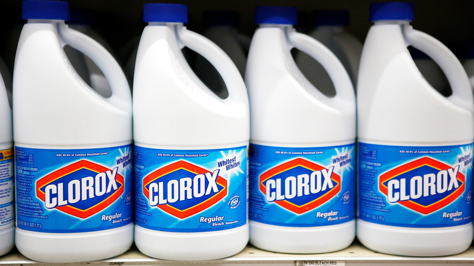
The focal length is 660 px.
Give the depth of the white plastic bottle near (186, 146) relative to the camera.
673 millimeters
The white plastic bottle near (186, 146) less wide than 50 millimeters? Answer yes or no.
No
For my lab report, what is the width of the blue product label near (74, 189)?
116 millimeters
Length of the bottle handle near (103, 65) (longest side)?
120 millimeters
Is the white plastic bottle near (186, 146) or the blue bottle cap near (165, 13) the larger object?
The white plastic bottle
